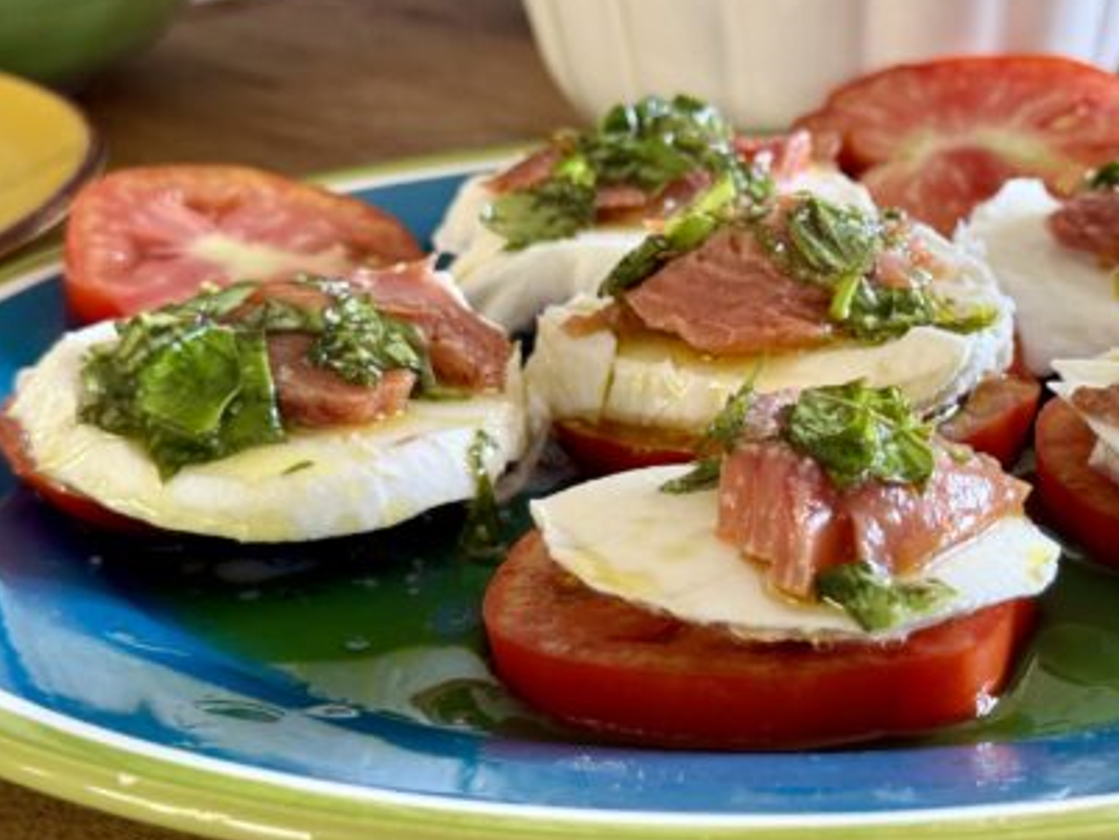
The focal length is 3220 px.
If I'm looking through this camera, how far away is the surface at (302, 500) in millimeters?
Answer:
468
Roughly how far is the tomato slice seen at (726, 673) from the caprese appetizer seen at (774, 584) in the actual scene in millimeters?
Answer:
13
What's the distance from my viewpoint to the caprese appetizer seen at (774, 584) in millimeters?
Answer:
420
